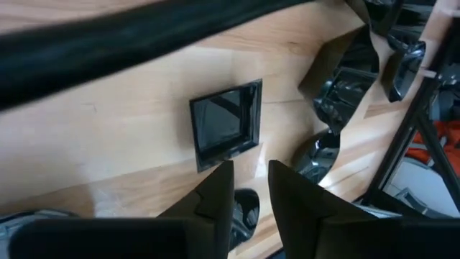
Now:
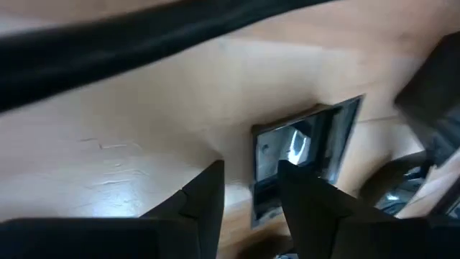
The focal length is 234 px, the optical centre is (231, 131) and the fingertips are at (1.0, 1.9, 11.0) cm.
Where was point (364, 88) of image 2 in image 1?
[271, 77]
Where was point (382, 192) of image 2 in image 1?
[307, 160]
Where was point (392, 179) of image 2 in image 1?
[312, 149]
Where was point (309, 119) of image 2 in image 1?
[232, 97]
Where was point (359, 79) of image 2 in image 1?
[266, 71]
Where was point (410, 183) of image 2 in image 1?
[324, 152]
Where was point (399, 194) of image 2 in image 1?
[318, 161]
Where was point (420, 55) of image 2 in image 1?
[309, 54]
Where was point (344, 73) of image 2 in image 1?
[253, 66]
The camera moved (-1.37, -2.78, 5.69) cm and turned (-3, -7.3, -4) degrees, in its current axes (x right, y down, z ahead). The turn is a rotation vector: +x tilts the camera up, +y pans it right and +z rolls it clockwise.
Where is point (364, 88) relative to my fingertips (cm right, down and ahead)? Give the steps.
Same point in image 1: (271, 77)
Lens distortion: small
Corrected for the turn = (271, 77) rotated by (3, 7.3, 4) degrees = (308, 66)
Shift in x = 308 − 364 = -56 px
Pixels from centre = 308 − 231 = 77 px
Depth = (focal length × move right − pixels from centre × move ahead) ÷ shift = (234 × (-1.37) − 77 × 5.69) ÷ (-56) = (-320.58 − 438.13) ÷ (-56) = -758.71 ÷ (-56) = 13.5 cm
Right of the camera = (x − centre x) × depth ÷ focal length = (364 − 231) × 13.5 ÷ 234 = 7.7 cm
Down from the camera = (y − centre y) × depth ÷ focal length = (88 − 131) × 13.5 ÷ 234 = -2.5 cm
Offset = (right, down, depth) − fingertips = (7.7, -2.5, 13.5) − (1.0, 1.9, 11.0) = (6.7, -4.4, 2.5) cm
If I closed now, would that point be between the fingertips? no
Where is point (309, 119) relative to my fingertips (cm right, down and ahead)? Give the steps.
Same point in image 1: (232, 97)
Lens distortion: small
Corrected for the turn = (232, 97) rotated by (3, 7.3, 4) degrees = (265, 85)
Shift in x = 265 − 309 = -44 px
Pixels from centre = 265 − 231 = 34 px
Depth = (focal length × move right − pixels from centre × move ahead) ÷ shift = (234 × (-1.37) − 34 × 5.69) ÷ (-44) = (-320.58 − 193.46) ÷ (-44) = -514.04 ÷ (-44) = 11.7 cm
Right of the camera = (x − centre x) × depth ÷ focal length = (309 − 231) × 11.7 ÷ 234 = 3.9 cm
Down from the camera = (y − centre y) × depth ÷ focal length = (119 − 131) × 11.7 ÷ 234 = -0.6 cm
Offset = (right, down, depth) − fingertips = (3.9, -0.6, 11.7) − (1.0, 1.9, 11.0) = (2.9, -2.5, 0.7) cm
If I closed now, would that point be between the fingertips? no
